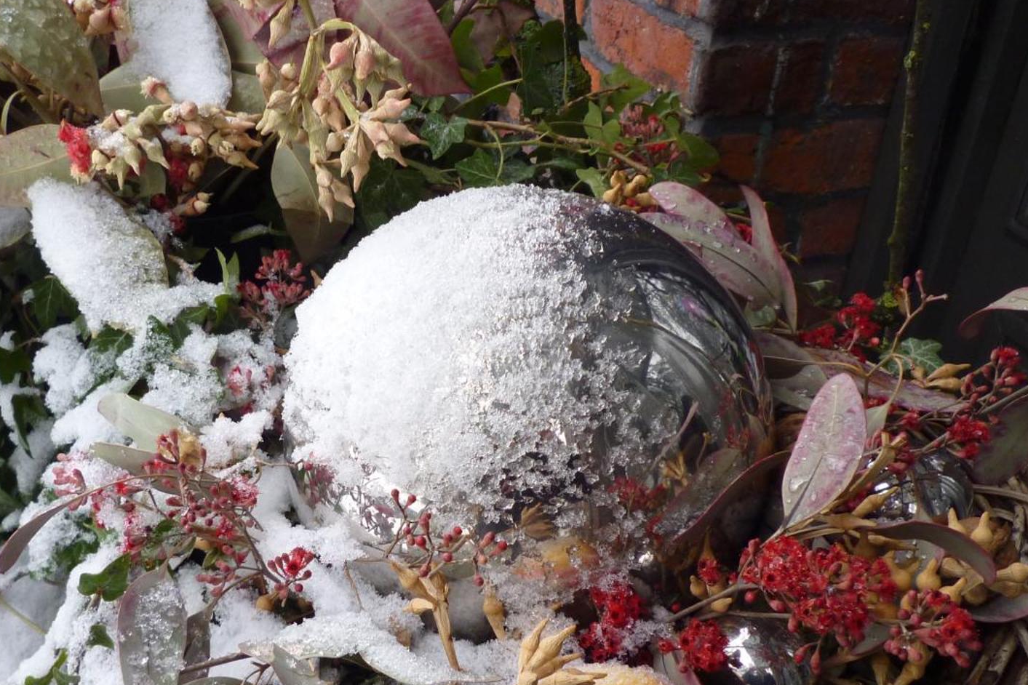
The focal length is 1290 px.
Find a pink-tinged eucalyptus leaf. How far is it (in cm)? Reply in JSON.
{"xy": [824, 449], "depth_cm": 49.9}
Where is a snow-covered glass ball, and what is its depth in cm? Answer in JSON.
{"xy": [524, 378], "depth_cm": 50.7}
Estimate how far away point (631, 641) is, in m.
0.530
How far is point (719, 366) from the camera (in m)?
0.533
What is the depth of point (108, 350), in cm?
59.6
